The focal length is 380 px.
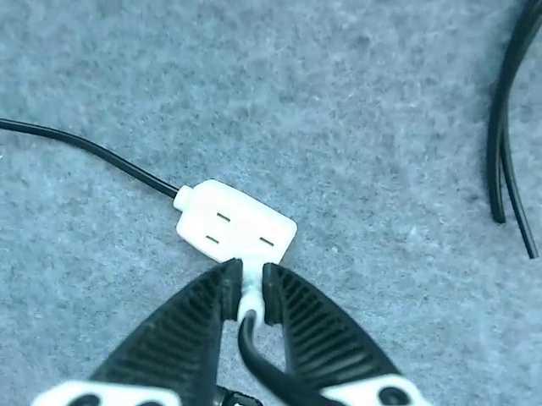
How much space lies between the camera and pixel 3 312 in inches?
9.19

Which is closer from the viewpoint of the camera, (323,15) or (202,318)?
(202,318)

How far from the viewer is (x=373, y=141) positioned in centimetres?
16.7

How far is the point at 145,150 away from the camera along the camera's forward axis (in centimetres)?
19.0

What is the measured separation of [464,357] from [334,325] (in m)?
0.118

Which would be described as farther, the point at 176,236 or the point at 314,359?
the point at 176,236

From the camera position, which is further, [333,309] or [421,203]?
[421,203]

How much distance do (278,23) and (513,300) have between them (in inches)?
6.28

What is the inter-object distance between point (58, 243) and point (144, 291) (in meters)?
0.055

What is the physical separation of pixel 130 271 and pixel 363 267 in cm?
12.4

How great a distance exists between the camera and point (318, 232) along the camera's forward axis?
7.14 inches

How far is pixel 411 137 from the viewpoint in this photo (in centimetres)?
16.4

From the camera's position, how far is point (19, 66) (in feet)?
0.634

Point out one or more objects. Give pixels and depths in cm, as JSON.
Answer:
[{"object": "white rectangular outlet socket", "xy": [235, 227], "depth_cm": 16.8}, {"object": "small white two-prong plug", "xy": [248, 303], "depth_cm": 11.8}, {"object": "thin black lead", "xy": [85, 148], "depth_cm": 19.5}]

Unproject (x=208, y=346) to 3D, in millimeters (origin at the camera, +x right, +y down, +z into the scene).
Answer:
(-17, 34, 92)

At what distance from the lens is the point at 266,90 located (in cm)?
17.1

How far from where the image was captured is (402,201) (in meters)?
0.171

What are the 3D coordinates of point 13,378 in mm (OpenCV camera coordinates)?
(-174, 114, 245)
